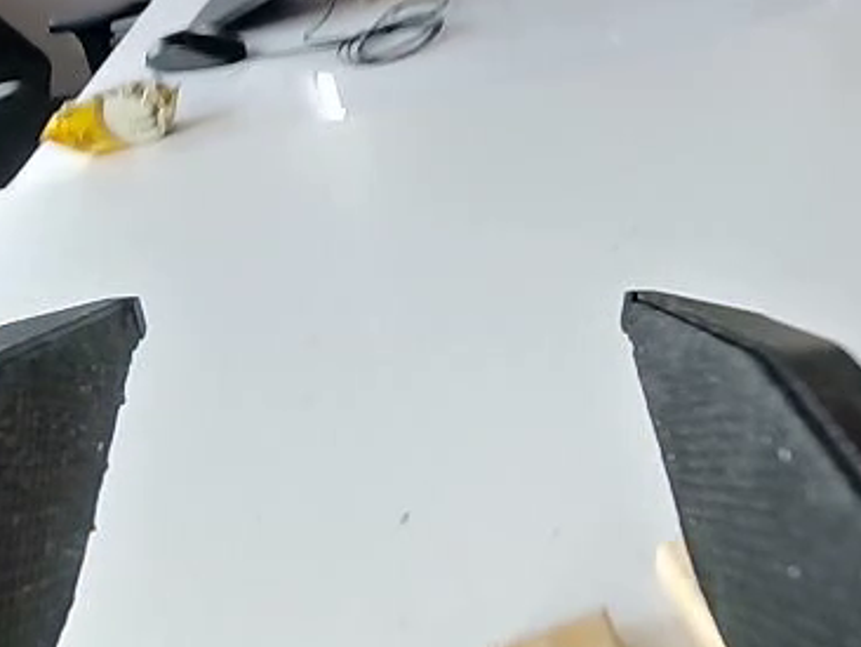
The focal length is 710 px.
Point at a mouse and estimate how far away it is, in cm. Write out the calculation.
Location: (187, 50)
Opposite edges: (148, 55), (244, 44)
Size in pixels = √((244 - 148)² + (55 - 44)²) = 97 px
Real size ≈ 9.5 cm
Depth = focal length · real size / size in pixels = 710 · 9.5 / 97 = 69.5 cm
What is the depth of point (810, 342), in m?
0.07
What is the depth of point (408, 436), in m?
0.26
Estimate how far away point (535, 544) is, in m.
0.21
